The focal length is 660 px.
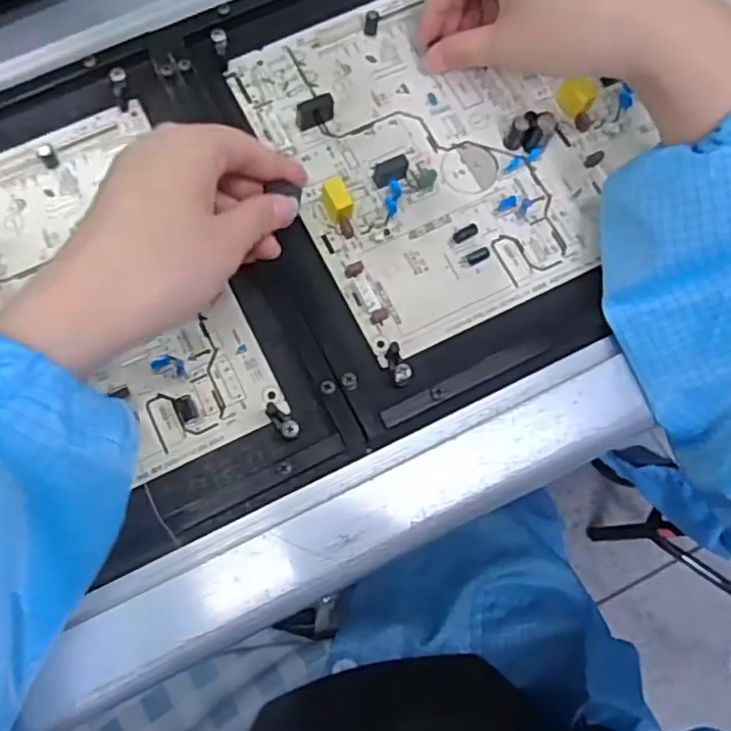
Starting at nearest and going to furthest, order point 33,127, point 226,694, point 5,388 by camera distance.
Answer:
point 5,388 < point 33,127 < point 226,694

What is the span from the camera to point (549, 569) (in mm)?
523

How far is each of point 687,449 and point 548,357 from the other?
3.07 inches

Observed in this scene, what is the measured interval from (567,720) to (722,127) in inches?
14.22

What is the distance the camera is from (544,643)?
0.468m

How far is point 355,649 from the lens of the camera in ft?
1.567

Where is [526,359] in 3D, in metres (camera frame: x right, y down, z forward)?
(0.077, -0.002, 0.335)

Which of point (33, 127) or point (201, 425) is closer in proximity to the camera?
point (201, 425)

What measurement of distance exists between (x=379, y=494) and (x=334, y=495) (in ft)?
0.069

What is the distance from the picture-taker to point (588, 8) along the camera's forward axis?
0.994ft

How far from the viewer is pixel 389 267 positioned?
0.349m

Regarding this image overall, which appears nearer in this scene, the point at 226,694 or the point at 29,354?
the point at 29,354

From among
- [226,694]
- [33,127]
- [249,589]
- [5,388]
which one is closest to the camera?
[5,388]

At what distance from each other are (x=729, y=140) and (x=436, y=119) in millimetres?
147

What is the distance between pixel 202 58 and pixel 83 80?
0.224ft

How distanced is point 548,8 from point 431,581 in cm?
40.4

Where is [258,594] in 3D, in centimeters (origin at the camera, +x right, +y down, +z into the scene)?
(-4.9, 10.2, 29.0)

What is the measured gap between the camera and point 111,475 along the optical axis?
203mm

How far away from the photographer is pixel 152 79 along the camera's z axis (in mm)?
359

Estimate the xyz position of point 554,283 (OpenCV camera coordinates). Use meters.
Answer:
(0.096, -0.042, 0.353)

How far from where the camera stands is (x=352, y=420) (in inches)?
12.47

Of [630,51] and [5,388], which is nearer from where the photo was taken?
[5,388]

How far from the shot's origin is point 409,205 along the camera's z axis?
35.9 centimetres
